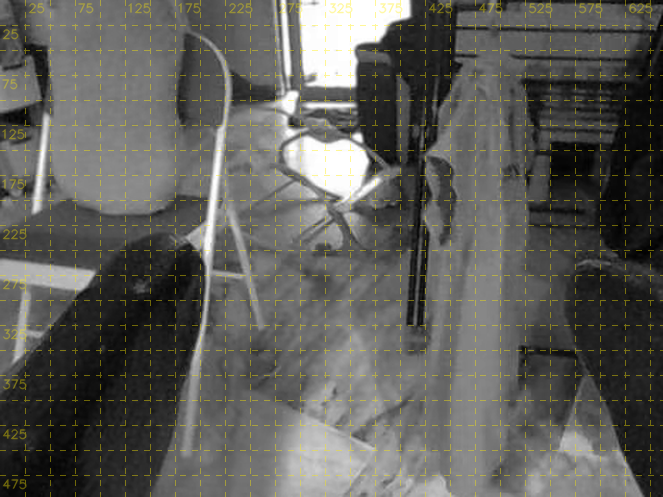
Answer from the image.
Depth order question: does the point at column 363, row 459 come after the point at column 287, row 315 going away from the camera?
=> no
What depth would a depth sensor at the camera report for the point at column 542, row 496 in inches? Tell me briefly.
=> The camera is 39.5 inches from the point at column 542, row 496.
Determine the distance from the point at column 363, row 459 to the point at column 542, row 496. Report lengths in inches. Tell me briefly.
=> Just about 12.7 inches.
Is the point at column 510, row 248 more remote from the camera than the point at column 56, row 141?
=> no
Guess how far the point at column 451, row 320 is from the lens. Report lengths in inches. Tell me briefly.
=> It's about 31.9 inches away.
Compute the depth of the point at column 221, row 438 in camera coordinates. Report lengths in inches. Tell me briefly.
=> Estimated at 44.5 inches.
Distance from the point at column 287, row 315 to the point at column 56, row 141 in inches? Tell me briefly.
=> Close to 25.8 inches.
